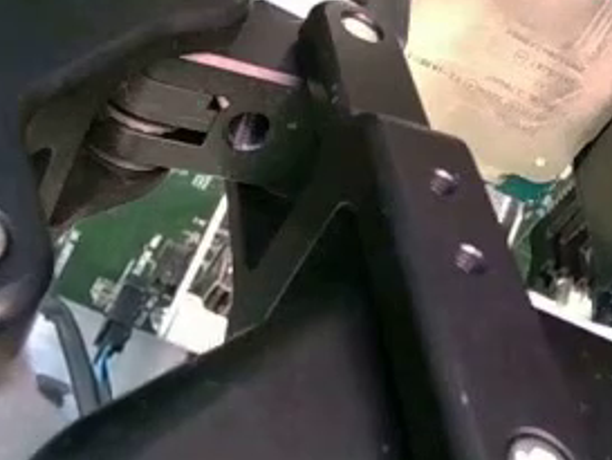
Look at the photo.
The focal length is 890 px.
<question>For point (249, 10) and point (525, 396), which is farther from the camera?</question>
<answer>point (249, 10)</answer>
<question>For point (133, 153) and point (601, 180), which is farther from the camera?</question>
<answer>point (601, 180)</answer>
<question>For point (346, 117) and point (59, 283), which is farther from the camera?</question>
<answer>point (59, 283)</answer>
<question>depth from camera for point (131, 63)</question>
<answer>approx. 9.2cm</answer>
